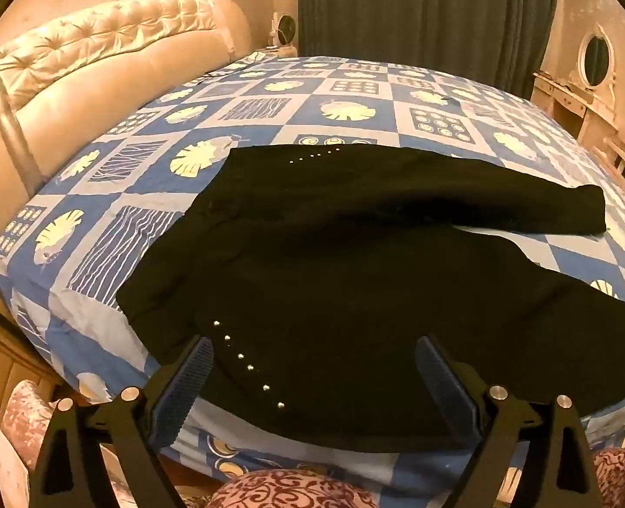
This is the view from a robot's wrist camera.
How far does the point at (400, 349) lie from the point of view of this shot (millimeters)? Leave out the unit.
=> 186
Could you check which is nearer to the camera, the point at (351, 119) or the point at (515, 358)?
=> point at (515, 358)
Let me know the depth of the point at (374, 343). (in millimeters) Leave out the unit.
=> 190
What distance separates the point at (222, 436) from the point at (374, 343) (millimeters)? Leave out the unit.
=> 151
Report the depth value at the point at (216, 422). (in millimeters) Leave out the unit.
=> 176
